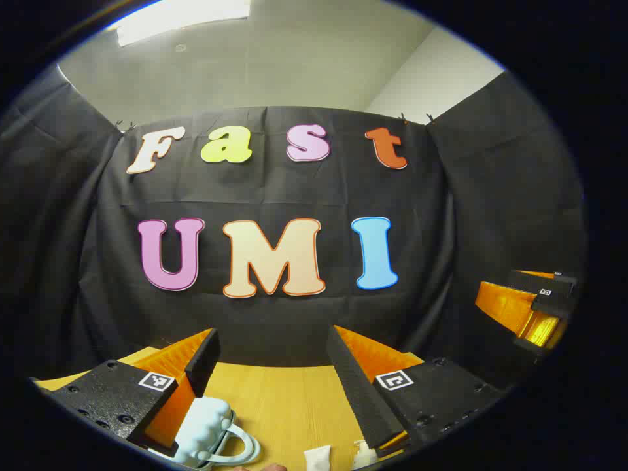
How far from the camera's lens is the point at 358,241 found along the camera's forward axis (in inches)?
29.06

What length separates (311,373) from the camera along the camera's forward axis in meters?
0.633

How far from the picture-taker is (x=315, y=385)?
0.544 metres

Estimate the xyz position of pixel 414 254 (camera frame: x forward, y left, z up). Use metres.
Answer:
(0.776, -0.410, -0.081)

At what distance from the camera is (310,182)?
2.375 ft

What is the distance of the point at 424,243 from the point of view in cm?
78.5

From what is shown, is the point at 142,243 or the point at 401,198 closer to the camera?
the point at 142,243

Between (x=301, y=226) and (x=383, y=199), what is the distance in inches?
13.73

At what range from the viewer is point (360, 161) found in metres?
0.772

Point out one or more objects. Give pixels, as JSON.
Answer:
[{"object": "small pale blue suitcase", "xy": [207, 428]}, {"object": "wooden table", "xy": [282, 399]}]

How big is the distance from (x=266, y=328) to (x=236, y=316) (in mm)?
115

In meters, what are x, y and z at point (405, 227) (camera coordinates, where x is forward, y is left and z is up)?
(0.787, -0.370, 0.035)

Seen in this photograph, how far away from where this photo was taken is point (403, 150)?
2.691 ft

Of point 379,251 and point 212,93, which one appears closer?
point 379,251

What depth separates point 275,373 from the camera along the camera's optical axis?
1.928 feet

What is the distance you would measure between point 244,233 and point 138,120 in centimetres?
230.4

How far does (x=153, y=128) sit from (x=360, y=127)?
3.055 feet
